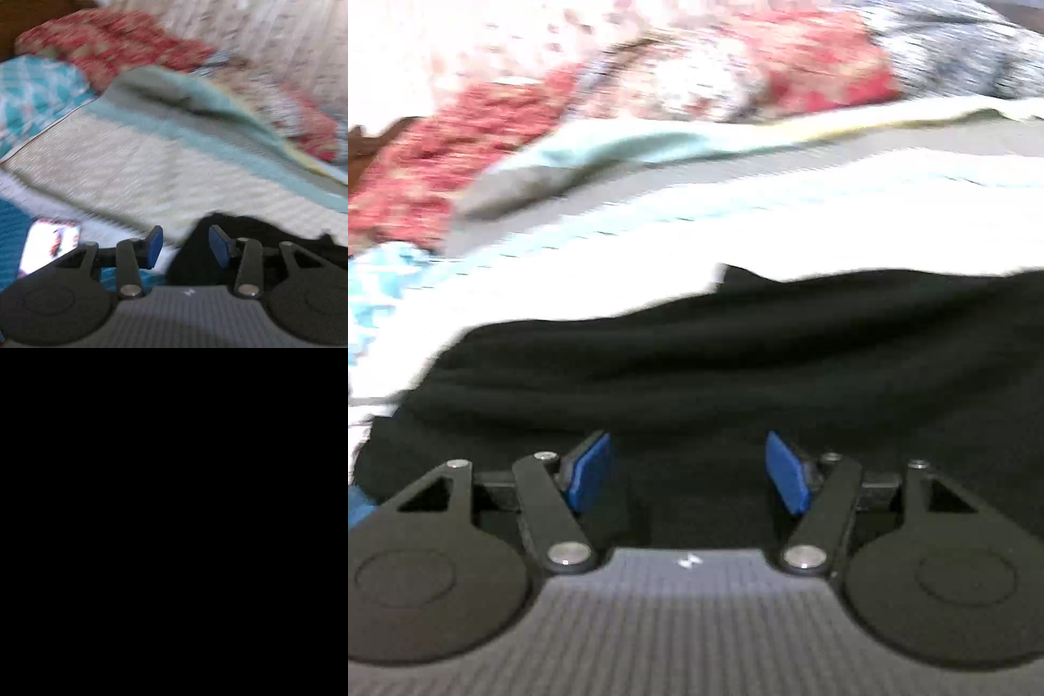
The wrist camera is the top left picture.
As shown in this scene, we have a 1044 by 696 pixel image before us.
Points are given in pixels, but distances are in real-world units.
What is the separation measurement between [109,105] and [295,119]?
2.102 ft

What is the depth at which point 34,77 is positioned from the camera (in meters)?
0.40

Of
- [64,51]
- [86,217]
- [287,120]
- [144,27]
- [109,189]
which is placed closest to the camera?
[86,217]

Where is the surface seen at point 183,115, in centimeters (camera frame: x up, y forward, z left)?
(19.1, 62.9, -2.8)

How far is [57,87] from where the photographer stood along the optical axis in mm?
455

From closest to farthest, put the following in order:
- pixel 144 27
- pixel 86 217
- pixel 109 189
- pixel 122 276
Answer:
pixel 122 276 → pixel 86 217 → pixel 109 189 → pixel 144 27

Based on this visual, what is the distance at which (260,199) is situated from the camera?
0.40 metres

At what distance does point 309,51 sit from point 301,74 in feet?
0.60

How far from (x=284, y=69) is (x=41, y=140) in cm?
137.5

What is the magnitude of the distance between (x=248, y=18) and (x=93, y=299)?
1391 mm

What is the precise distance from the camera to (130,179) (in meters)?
0.35

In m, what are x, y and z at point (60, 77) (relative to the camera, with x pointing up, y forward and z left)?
(0.289, 0.470, 0.341)

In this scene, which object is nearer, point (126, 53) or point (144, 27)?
point (126, 53)

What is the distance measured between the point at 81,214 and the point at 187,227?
0.522 ft

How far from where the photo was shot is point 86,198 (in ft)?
0.95

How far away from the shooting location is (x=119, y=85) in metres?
0.60

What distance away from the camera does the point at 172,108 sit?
64.1 cm

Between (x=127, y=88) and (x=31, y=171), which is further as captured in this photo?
(x=127, y=88)

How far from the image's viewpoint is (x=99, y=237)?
24.6 centimetres

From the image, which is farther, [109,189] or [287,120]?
[287,120]

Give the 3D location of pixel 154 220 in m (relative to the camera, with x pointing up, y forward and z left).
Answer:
(-0.068, 0.285, 0.028)

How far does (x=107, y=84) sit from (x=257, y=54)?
985 mm

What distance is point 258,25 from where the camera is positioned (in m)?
0.90
